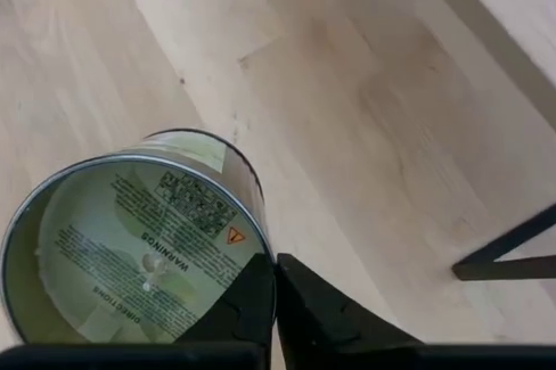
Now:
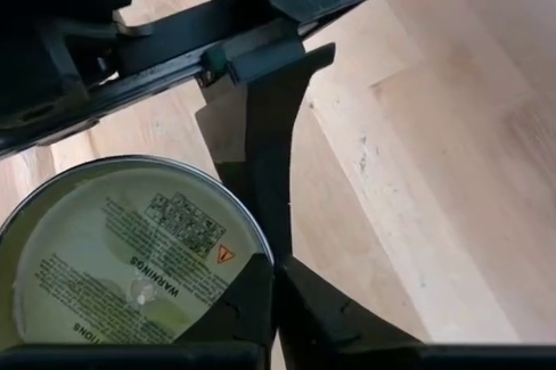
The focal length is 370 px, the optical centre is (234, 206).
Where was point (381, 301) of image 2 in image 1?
hidden
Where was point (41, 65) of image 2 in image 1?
moved
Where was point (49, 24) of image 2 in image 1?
moved
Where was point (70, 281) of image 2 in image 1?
moved
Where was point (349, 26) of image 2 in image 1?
[215, 1]
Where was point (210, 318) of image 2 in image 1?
on the gripper
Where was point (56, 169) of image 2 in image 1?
out of view
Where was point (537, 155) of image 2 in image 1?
[384, 122]
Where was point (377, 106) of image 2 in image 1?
[246, 80]
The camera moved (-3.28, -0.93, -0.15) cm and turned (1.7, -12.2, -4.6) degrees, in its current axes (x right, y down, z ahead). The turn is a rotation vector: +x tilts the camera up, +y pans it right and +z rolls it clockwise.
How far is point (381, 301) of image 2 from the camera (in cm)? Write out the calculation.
Same point in image 1: hidden, so can't triangulate
Depth ≈ 25.0 cm
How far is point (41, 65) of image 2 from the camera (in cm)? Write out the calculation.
Same point in image 1: it moved, so can't triangulate
Depth ≈ 7.4 cm
